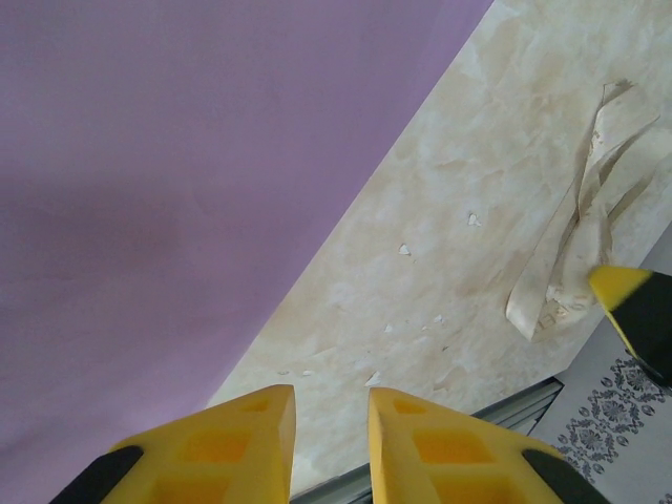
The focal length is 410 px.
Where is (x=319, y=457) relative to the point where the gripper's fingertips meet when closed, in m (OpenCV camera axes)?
(-0.007, 0.101, 0.181)

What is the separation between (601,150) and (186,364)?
29.8 cm

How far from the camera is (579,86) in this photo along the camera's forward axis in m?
0.225

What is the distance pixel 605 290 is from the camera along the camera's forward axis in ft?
0.922

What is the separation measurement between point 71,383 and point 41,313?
0.032 metres

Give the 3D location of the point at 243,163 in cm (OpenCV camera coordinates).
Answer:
(-2.8, -3.0, 13.3)

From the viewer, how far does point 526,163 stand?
0.769 ft

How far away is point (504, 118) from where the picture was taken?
0.660 feet

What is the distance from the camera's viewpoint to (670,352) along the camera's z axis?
246mm

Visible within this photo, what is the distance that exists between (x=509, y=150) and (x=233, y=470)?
212mm

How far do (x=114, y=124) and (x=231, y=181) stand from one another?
0.038m

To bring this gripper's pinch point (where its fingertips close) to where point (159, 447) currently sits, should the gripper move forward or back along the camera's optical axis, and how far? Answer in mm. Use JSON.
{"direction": "back", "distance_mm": 29}

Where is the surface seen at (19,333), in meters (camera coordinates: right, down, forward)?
(-0.090, 0.023, 0.119)

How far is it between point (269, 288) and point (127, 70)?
0.092 meters

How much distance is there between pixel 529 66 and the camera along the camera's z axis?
0.629 ft

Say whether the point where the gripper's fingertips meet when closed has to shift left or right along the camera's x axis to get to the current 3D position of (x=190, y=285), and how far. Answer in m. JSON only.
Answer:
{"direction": "left", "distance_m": 0.049}

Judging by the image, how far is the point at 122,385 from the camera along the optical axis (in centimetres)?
15.0

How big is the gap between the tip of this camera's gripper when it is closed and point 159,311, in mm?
79

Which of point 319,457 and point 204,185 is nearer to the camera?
point 204,185

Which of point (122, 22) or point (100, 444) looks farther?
point (100, 444)

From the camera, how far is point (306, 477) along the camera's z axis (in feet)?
0.917

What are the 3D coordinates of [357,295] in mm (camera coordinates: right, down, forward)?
(14, 20, 206)

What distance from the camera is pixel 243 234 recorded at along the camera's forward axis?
0.147 m

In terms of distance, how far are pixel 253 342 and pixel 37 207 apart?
0.099 meters

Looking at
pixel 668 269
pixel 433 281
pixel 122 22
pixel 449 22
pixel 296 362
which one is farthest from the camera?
pixel 668 269

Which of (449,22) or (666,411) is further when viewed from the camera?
(666,411)

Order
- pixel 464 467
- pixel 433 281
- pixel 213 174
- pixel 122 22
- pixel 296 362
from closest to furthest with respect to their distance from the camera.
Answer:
1. pixel 464 467
2. pixel 122 22
3. pixel 213 174
4. pixel 296 362
5. pixel 433 281
